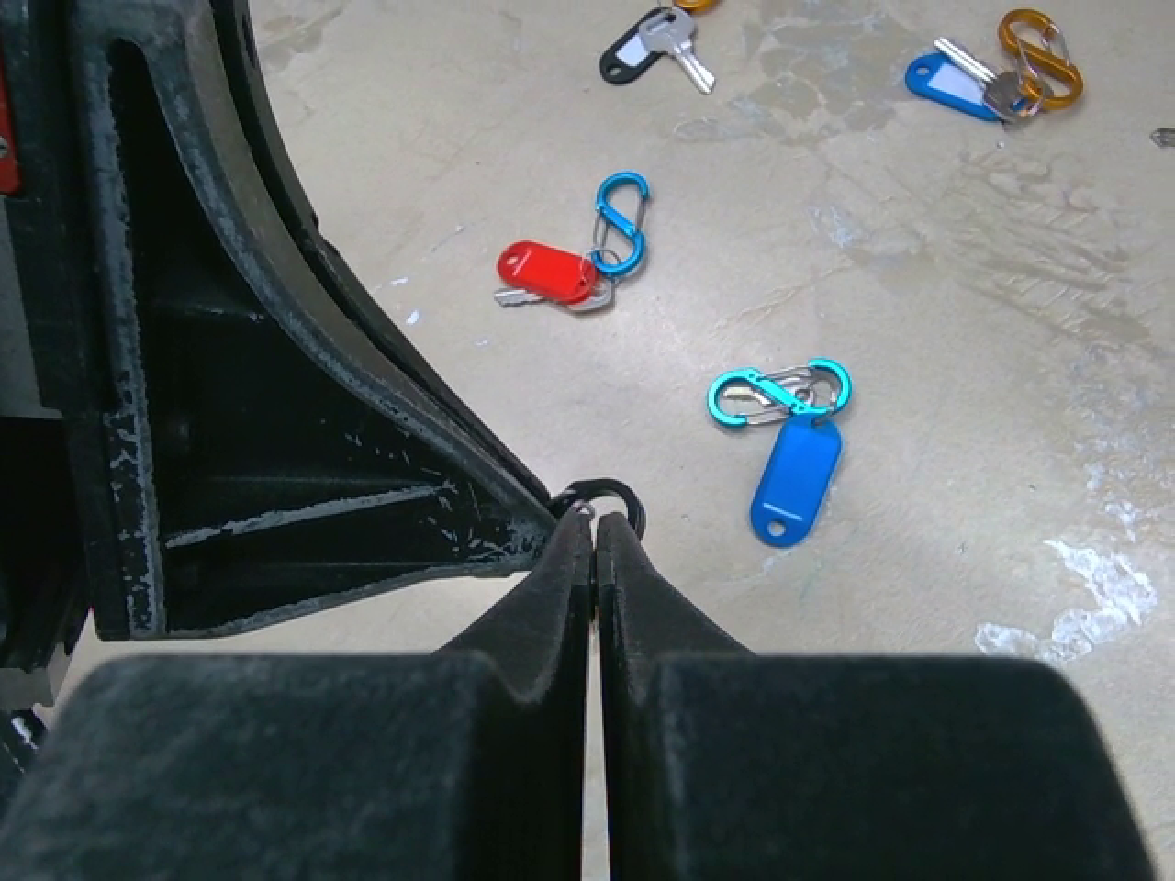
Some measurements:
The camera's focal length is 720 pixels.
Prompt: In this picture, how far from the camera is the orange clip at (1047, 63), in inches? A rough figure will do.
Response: Around 11 in.

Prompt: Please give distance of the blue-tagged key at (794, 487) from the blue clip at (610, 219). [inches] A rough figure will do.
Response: Somewhere around 6 in.

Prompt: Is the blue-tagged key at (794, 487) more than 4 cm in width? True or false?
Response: False.

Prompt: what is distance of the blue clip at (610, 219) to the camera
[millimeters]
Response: The camera is 308 mm from the blue clip at (610, 219).

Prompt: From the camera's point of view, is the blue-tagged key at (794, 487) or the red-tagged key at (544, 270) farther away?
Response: the red-tagged key

